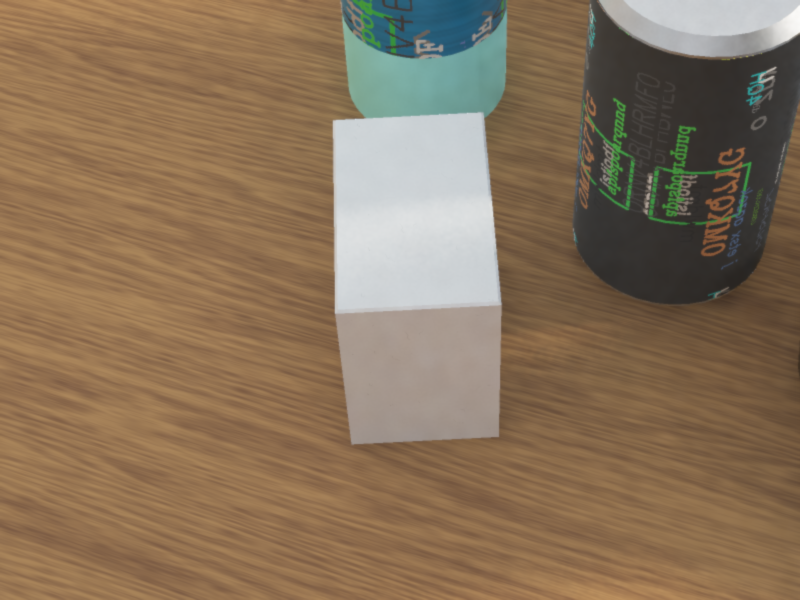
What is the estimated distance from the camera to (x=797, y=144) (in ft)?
1.828

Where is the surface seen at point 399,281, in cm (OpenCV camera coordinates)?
(0.0, -0.5, 43.6)

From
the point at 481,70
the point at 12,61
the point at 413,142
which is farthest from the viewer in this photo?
the point at 12,61

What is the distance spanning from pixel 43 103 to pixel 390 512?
0.224m

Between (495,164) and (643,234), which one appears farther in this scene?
(495,164)

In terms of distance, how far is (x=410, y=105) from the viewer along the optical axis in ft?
1.818

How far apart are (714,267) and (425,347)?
0.360 ft

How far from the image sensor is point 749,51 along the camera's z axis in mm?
420

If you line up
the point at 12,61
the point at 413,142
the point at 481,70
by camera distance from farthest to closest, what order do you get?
the point at 12,61 → the point at 481,70 → the point at 413,142

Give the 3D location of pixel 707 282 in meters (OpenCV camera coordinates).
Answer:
(0.101, -0.006, 0.502)

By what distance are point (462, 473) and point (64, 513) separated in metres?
0.125

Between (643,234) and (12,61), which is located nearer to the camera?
(643,234)

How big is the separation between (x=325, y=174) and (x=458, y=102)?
2.16 inches

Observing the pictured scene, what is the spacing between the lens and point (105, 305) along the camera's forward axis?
0.526 metres

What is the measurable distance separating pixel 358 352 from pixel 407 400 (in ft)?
0.098

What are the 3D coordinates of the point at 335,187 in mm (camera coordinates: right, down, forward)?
(-19, -34, 459)

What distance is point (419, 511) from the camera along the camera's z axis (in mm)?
472

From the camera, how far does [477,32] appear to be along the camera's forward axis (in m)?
0.534

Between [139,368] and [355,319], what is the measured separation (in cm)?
10.7

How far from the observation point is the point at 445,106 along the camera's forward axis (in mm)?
555

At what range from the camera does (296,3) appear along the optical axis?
61.4 centimetres

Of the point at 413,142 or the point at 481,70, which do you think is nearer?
the point at 413,142

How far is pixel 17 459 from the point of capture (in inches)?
19.27
